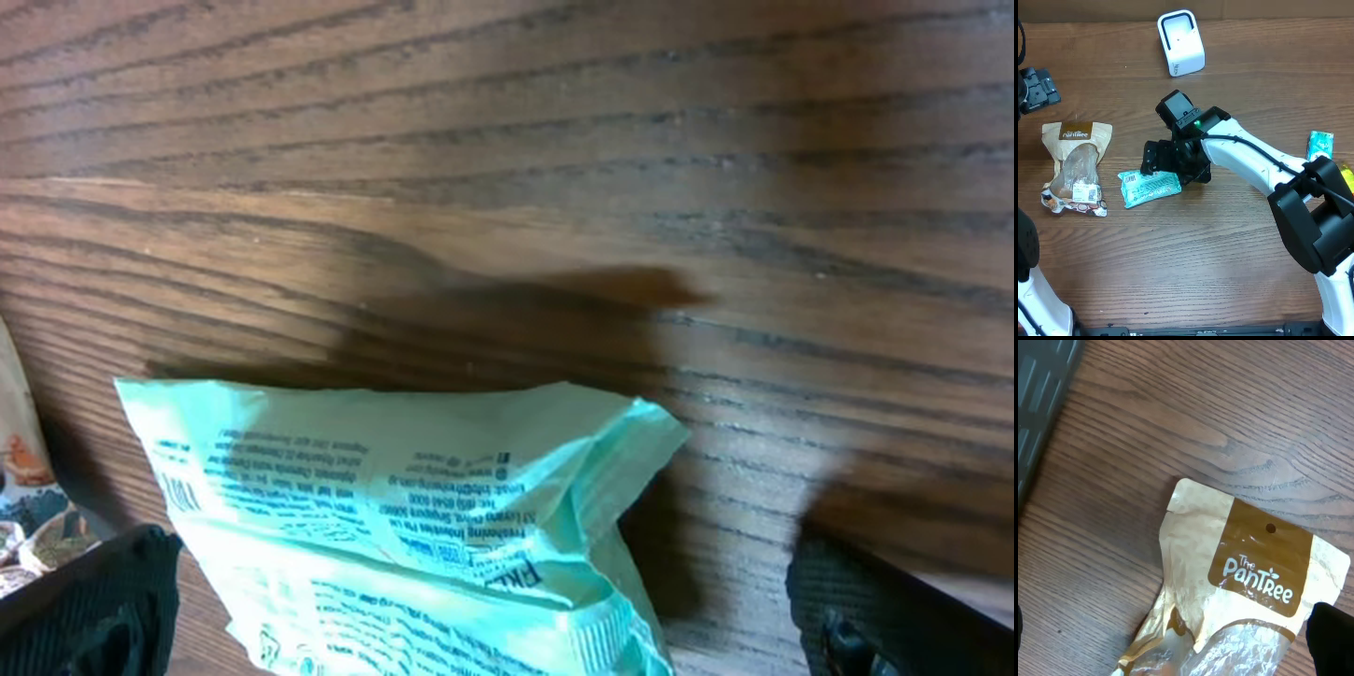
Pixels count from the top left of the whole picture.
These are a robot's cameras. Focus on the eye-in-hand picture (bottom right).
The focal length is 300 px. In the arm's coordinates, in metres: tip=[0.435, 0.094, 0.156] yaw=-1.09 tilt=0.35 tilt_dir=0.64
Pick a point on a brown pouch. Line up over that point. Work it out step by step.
Brown pouch: pixel (1253, 583)
Spot straight below the gripper: (1169, 535)
Offset right in the picture ≈ 0.059 m
Offset up in the picture ≈ -0.031 m
Picture right, in the arm's axes = (cos(yaw), sin(yaw)) = (cos(-1.09), sin(-1.09)) = (0.462, -0.887)
Picture up, in the arm's axes = (-sin(yaw), cos(yaw)) = (0.887, 0.462)
Move = offset right × picture right + offset up × picture up = 0.059 × (0.462, -0.887) + (-0.031) × (0.887, 0.462) = (0.000, -0.067) m
New position = tip + move = (0.435, 0.094) + (0.000, -0.067) = (0.435, 0.027) m
Length of the move = √(0.000² + (-0.067)²) = 0.067 m
Lined up already (within 0.02 m)? 0.067 ≥ 0.02, so no
